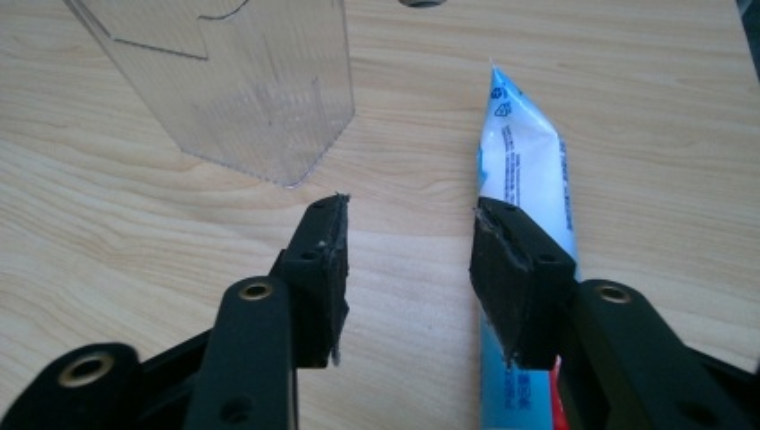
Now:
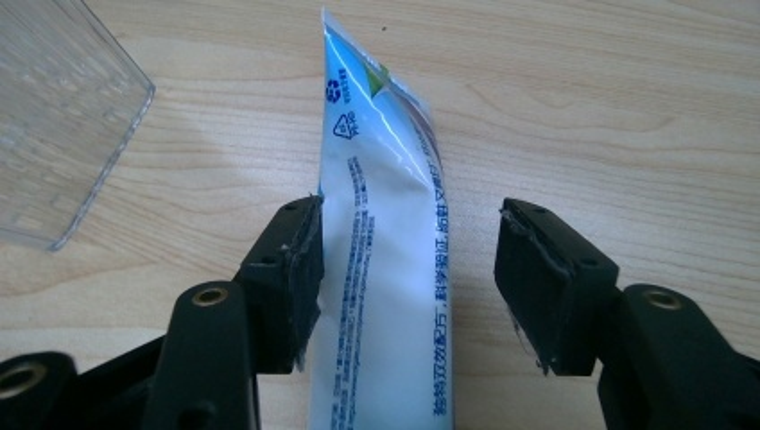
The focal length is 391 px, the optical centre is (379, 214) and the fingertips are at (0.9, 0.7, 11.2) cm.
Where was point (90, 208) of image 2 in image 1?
[316, 168]
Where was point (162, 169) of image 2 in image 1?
[361, 151]
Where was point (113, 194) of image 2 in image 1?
[331, 162]
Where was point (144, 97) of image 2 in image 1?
[350, 115]
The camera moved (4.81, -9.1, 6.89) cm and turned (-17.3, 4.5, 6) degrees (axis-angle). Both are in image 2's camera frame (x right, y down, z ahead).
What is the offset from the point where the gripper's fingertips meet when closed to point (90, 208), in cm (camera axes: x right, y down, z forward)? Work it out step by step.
In image 1: (316, 168)
Lens distortion: small
With the camera's turn undone = (316, 168) rotated by (17.3, -4.5, -6) degrees = (265, 48)
Shift in x = 265 - 90 = 175 px
Pixels from centre = 265 - 379 = -114 px
Depth = (focal length · move right - pixels from centre · move ahead) / shift = (391 · 4.81 - (-114) · 6.89) / 175 = (1880.71 - (-785.46)) / 175 = 2666.17 / 175 = 15.2 cm
Right of the camera ≈ -11.4 cm
Down from the camera ≈ -0.2 cm
Offset = (right, down, depth) - fingertips = (-11.4, -0.2, 15.2) - (0.9, 0.7, 11.2) = (-12.3, -0.9, 4.0) cm
Would the fingertips close on that exact spot? no
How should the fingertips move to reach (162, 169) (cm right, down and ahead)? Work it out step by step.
In image 1: (361, 151)
Lens distortion: small
With the camera's turn undone = (361, 151) rotated by (17.3, -4.5, -6) degrees = (313, 23)
Shift in x = 313 - 162 = 151 px
Pixels from centre = 313 - 379 = -66 px
Depth = (focal length · move right - pixels from centre · move ahead) / shift = (391 · 4.81 - (-66) · 6.89) / 151 = (1880.71 - (-454.74)) / 151 = 2335.45 / 151 = 15.5 cm
Right of the camera = (x - centre x) · depth / focal length = (162 - 379) · 15.5 / 391 = -8.6 cm
Down from the camera = (y - centre y) · depth / focal length = (169 - 214) · 15.5 / 391 = -1.8 cm
Offset = (right, down, depth) - fingertips = (-8.6, -1.8, 15.5) - (0.9, 0.7, 11.2) = (-9.5, -2.5, 4.3) cm
Would the fingertips close on that exact spot? no
